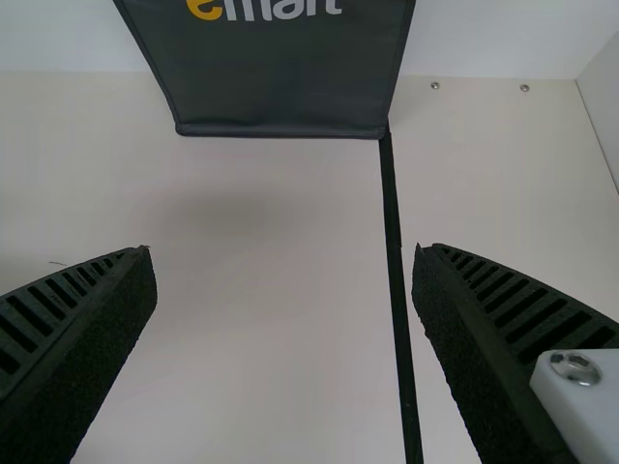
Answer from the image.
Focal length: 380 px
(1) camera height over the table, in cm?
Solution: The camera is at 42.8cm.
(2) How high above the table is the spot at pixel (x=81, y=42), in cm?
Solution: It's 5.2cm up.
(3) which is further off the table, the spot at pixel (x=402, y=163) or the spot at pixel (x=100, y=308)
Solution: The spot at pixel (x=100, y=308) is higher.
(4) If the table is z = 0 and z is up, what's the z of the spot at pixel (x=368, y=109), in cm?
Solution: It's 4.5cm up.
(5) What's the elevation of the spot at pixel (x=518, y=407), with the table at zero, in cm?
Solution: Its height is 36.1cm.
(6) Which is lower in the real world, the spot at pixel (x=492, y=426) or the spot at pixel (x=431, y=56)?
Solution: It's the spot at pixel (x=431, y=56).
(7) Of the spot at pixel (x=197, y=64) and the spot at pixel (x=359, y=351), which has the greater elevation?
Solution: It's the spot at pixel (x=197, y=64).
